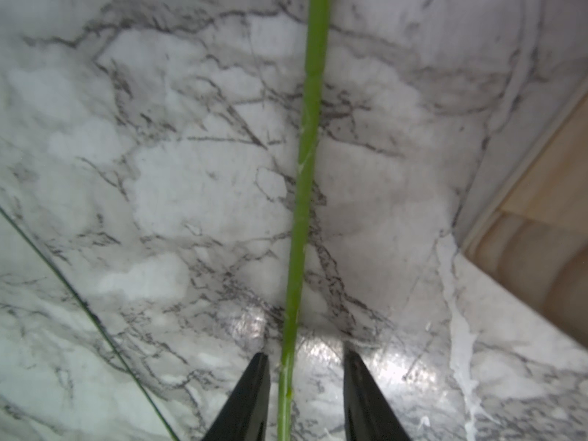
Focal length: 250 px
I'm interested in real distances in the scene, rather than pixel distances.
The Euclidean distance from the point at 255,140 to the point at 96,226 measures 6.8 cm.
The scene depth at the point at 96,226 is 9.3 cm.
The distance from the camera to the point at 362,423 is 6.6 cm.
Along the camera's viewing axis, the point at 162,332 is 10.1 cm out.
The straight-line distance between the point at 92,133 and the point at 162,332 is 7.3 cm.
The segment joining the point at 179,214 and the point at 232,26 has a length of 5.7 cm.
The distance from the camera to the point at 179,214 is 8.8 cm.
